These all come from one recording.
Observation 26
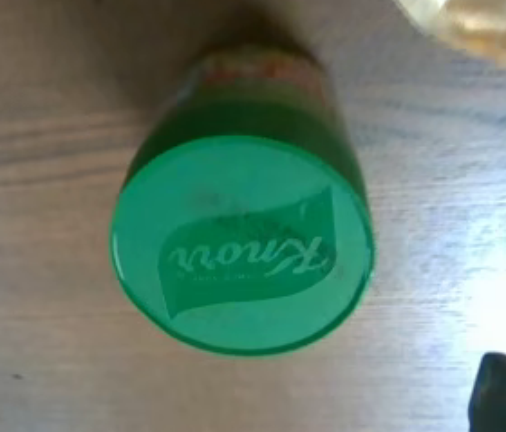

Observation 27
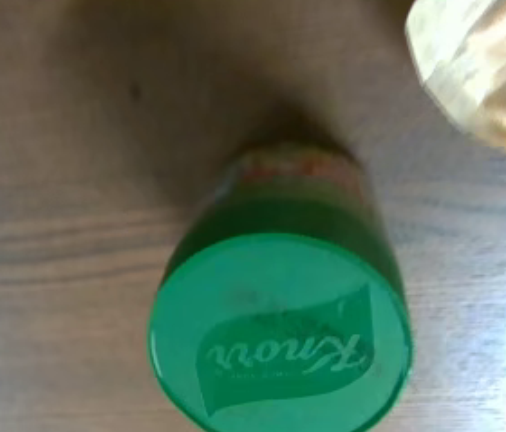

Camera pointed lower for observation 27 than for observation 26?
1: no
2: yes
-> 1: no
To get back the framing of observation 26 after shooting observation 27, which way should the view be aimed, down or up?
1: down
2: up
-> 1: down
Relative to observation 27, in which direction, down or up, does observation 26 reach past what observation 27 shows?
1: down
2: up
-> 1: down
